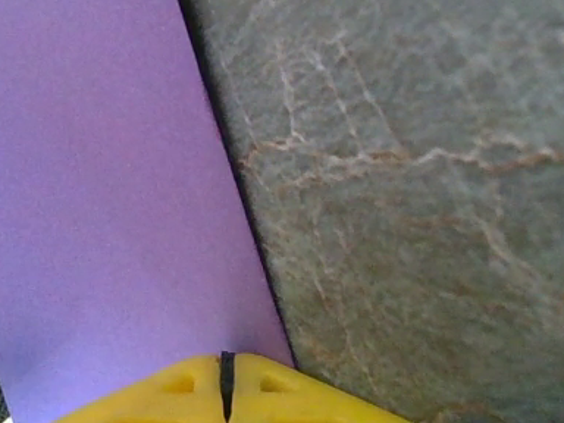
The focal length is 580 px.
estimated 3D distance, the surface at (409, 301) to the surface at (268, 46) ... 33 millimeters
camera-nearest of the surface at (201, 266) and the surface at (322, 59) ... the surface at (322, 59)
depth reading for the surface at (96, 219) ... 100 millimeters
